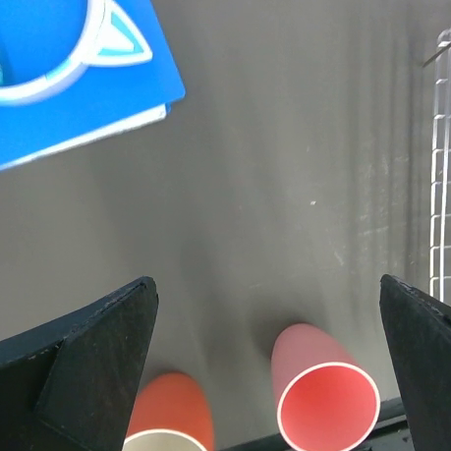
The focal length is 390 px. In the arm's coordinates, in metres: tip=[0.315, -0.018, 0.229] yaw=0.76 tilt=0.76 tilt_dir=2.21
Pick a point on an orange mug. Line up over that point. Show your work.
Orange mug: pixel (171, 426)
Going straight down, the gripper lands at: (242, 231)
Error right in the picture ≈ -0.057 m
Error up in the picture ≈ -0.132 m
Picture right, in the arm's axes = (cos(yaw), sin(yaw)) = (cos(0.76), sin(0.76)) = (0.725, 0.689)
Picture up, in the arm's axes = (-sin(yaw), cos(yaw)) = (-0.689, 0.725)
Move = error right * picture right + error up * picture up = -0.057 * (0.725, 0.689) + (-0.132) * (-0.689, 0.725) = (0.050, -0.135) m
New position = tip + move = (0.315, -0.018) + (0.050, -0.135) = (0.365, -0.153) m
Distance to move = sqrt(0.050^2 + (-0.135)^2) = 0.144 m
Already lined up (within 0.02 m)? 0.144 >= 0.02, so no
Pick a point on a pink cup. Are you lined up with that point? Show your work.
Pink cup: pixel (325, 397)
Going straight down, the gripper lands at: (242, 231)
Error right in the picture ≈ 0.070 m
Error up in the picture ≈ -0.143 m
Picture right, in the arm's axes = (cos(yaw), sin(yaw)) = (cos(0.76), sin(0.76)) = (0.725, 0.689)
Picture up, in the arm's axes = (-sin(yaw), cos(yaw)) = (-0.689, 0.725)
Move = error right * picture right + error up * picture up = 0.070 * (0.725, 0.689) + (-0.143) * (-0.689, 0.725) = (0.149, -0.055) m
New position = tip + move = (0.315, -0.018) + (0.149, -0.055) = (0.464, -0.073) m
Distance to move = sqrt(0.149^2 + (-0.055)^2) = 0.159 m
Lined up (within 0.02 m)? 0.159 >= 0.02, so no
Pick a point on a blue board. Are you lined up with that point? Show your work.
Blue board: pixel (35, 33)
Going straight down, the gripper lands at: (242, 231)
Error right in the picture ≈ -0.164 m
Error up in the picture ≈ 0.163 m
Picture right, in the arm's axes = (cos(yaw), sin(yaw)) = (cos(0.76), sin(0.76)) = (0.725, 0.689)
Picture up, in the arm's axes = (-sin(yaw), cos(yaw)) = (-0.689, 0.725)
Move = error right * picture right + error up * picture up = -0.164 * (0.725, 0.689) + 0.163 * (-0.689, 0.725) = (-0.231, 0.005) m
New position = tip + move = (0.315, -0.018) + (-0.231, 0.005) = (0.084, -0.013) m
Distance to move = sqrt((-0.231)^2 + 0.005^2) = 0.231 m
Lined up (within 0.02 m)? 0.231 >= 0.02, so no
